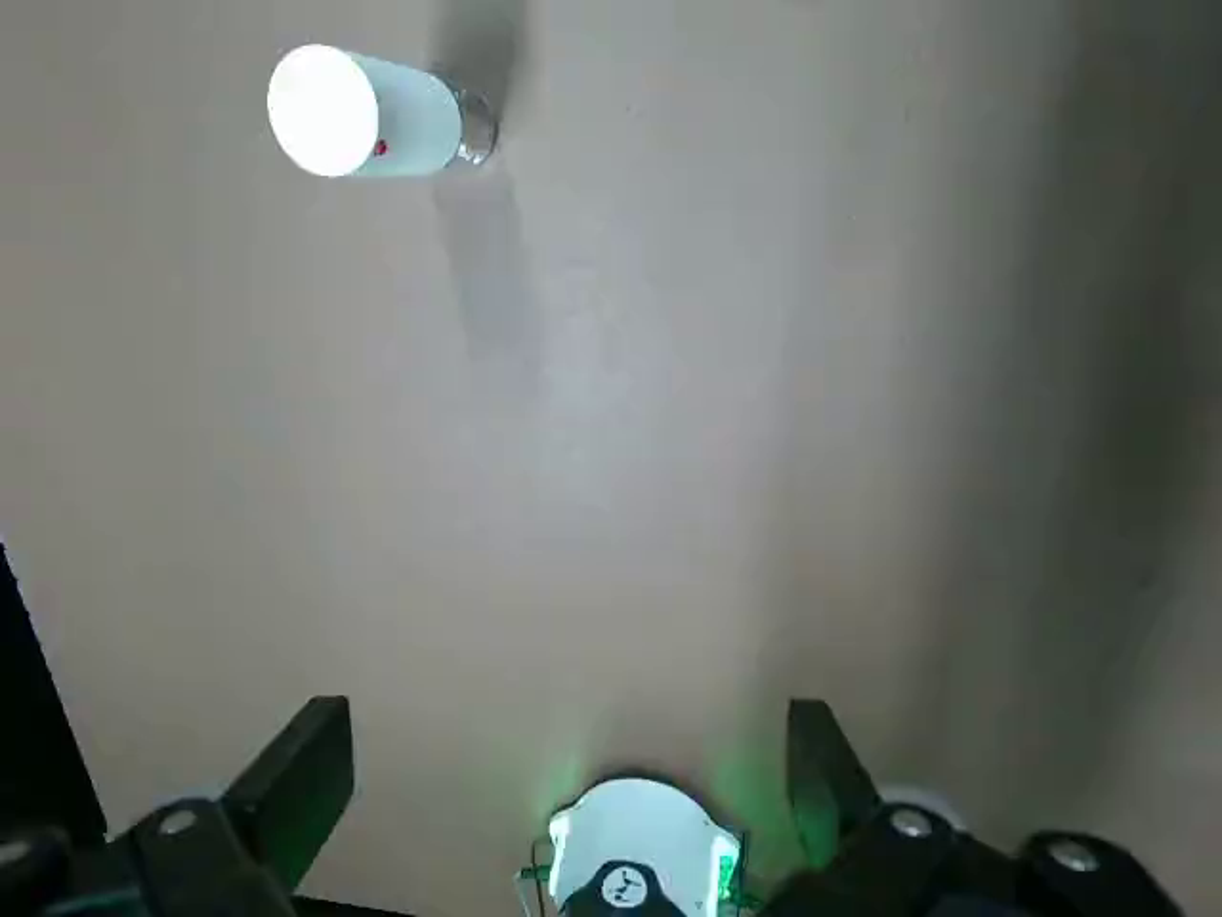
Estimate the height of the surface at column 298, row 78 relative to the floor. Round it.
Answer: Around 18 centimeters
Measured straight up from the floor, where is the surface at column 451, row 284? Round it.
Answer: Around 0 centimeters
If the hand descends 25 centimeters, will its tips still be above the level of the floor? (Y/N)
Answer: Y
